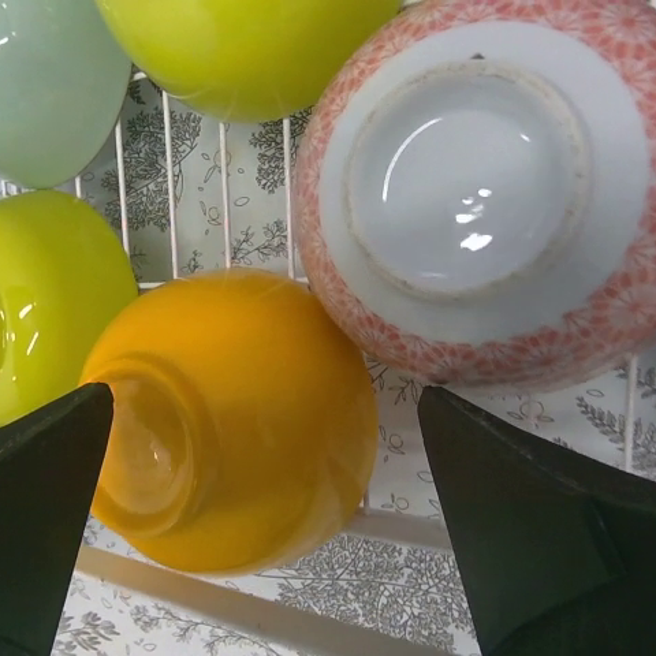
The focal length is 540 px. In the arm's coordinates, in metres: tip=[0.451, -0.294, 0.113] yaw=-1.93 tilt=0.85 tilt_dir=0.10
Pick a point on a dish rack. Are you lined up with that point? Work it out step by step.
Dish rack: at (290, 627)
Going straight down, the gripper lands at: (264, 397)
Offset right in the picture ≈ 0.014 m
Offset up in the picture ≈ -0.059 m
Picture right, in the arm's axes = (cos(yaw), sin(yaw)) = (cos(-1.93), sin(-1.93)) = (-0.352, -0.936)
Picture up, in the arm's axes = (-sin(yaw), cos(yaw)) = (0.936, -0.352)
Move = offset right × picture right + offset up × picture up = 0.014 × (-0.352, -0.936) + (-0.059) × (0.936, -0.352) = (-0.060, 0.008) m
Target = tip + move = (0.451, -0.294) + (-0.060, 0.008) = (0.391, -0.286) m
Distance to move = √((-0.060)² + 0.008²) = 0.061 m
Lined up (within 0.02 m)? 0.061 ≥ 0.02, so no
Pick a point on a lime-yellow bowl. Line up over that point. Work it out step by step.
Lime-yellow bowl: at (21, 279)
Going straight down, the gripper lands at: (264, 397)
Offset right in the picture ≈ -0.106 m
Offset up in the picture ≈ 0.031 m
Picture right, in the arm's axes = (cos(yaw), sin(yaw)) = (cos(-1.93), sin(-1.93)) = (-0.352, -0.936)
Picture up, in the arm's axes = (-sin(yaw), cos(yaw)) = (0.936, -0.352)
Move = offset right × picture right + offset up × picture up = -0.106 × (-0.352, -0.936) + 0.031 × (0.936, -0.352) = (0.066, 0.088) m
Target = tip + move = (0.451, -0.294) + (0.066, 0.088) = (0.517, -0.206) m
Distance to move = √(0.066² + 0.088²) = 0.110 m
Lined up before moving (within 0.02 m)? 0.110 ≥ 0.02, so no
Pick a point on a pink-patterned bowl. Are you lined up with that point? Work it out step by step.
Pink-patterned bowl: at (506, 190)
Going straight down, the gripper lands at: (264, 397)
Offset right in the picture ≈ 0.059 m
Offset up in the picture ≈ 0.052 m
Picture right, in the arm's axes = (cos(yaw), sin(yaw)) = (cos(-1.93), sin(-1.93)) = (-0.352, -0.936)
Picture up, in the arm's axes = (-sin(yaw), cos(yaw)) = (0.936, -0.352)
Move = offset right × picture right + offset up × picture up = 0.059 × (-0.352, -0.936) + 0.052 × (0.936, -0.352) = (0.028, -0.074) m
Target = tip + move = (0.451, -0.294) + (0.028, -0.074) = (0.479, -0.368) m
Distance to move = √(0.028² + (-0.074)²) = 0.079 m
Lined up (within 0.02 m)? 0.079 ≥ 0.02, so no
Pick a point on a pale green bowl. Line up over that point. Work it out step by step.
Pale green bowl: at (17, 82)
Going straight down, the gripper lands at: (264, 397)
Offset right in the picture ≈ -0.097 m
Offset up in the picture ≈ 0.098 m
Picture right, in the arm's axes = (cos(yaw), sin(yaw)) = (cos(-1.93), sin(-1.93)) = (-0.352, -0.936)
Picture up, in the arm's axes = (-sin(yaw), cos(yaw)) = (0.936, -0.352)
Move = offset right × picture right + offset up × picture up = -0.097 × (-0.352, -0.936) + 0.098 × (0.936, -0.352) = (0.126, 0.056) m
Target = tip + move = (0.451, -0.294) + (0.126, 0.056) = (0.577, -0.238) m
Distance to move = √(0.126² + 0.056²) = 0.138 m
Lined up before moving (within 0.02 m)? 0.138 ≥ 0.02, so no
